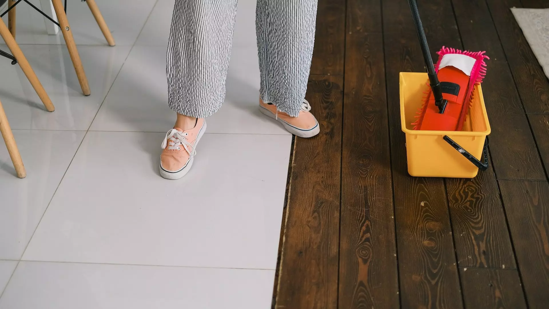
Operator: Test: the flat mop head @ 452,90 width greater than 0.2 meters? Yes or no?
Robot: no
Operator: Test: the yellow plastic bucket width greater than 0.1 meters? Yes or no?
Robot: yes
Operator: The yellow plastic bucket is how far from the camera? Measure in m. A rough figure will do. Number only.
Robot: 2.4
